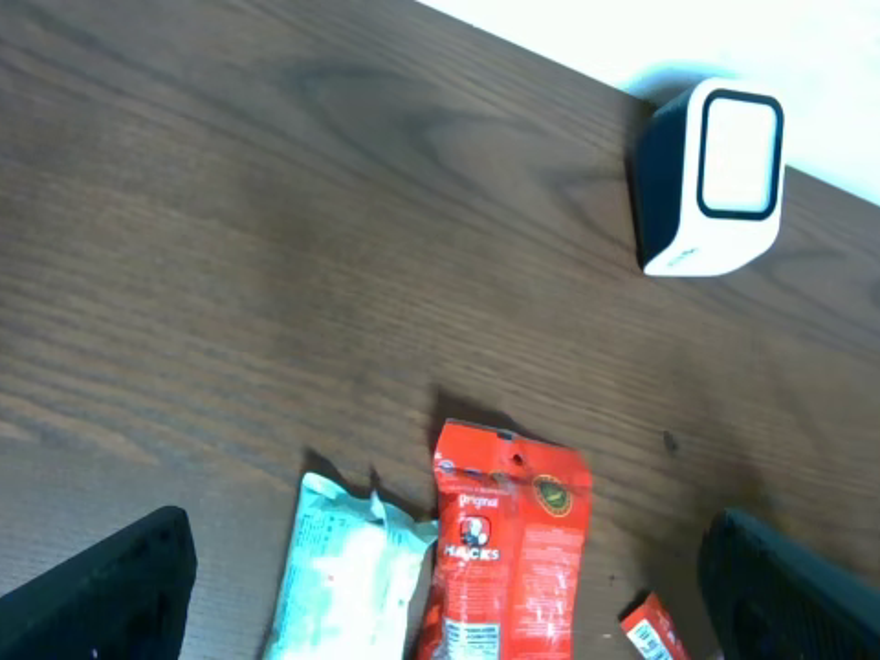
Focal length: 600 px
Working left-to-right across the frame, which of the slim red packet at (648,626) and the larger red snack packet at (514,479) gets handled last, the slim red packet at (648,626) or the larger red snack packet at (514,479)?
A. the larger red snack packet B. the slim red packet
B
Scanning the gripper left-to-right across the camera view, does it line up with the slim red packet at (648,626) after or before crossing where it is now?
A. before B. after
B
From the wrist camera's view, if the gripper slides right, is it moving away from or toward the larger red snack packet at (514,479)?
A. toward B. away from
A
